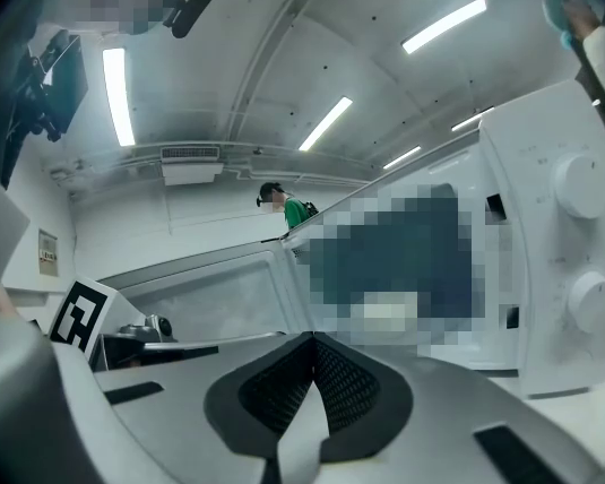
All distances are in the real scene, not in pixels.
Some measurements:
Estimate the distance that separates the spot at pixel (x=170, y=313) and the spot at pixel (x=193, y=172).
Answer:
9.9ft
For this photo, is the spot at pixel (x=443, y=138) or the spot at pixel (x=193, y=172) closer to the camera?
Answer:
The spot at pixel (x=193, y=172)
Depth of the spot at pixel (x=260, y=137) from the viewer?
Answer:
10.2ft
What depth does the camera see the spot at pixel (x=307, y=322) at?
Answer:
1.0ft
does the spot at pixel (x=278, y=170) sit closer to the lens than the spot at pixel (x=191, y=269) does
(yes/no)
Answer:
No
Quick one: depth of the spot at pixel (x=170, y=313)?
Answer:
0.7ft
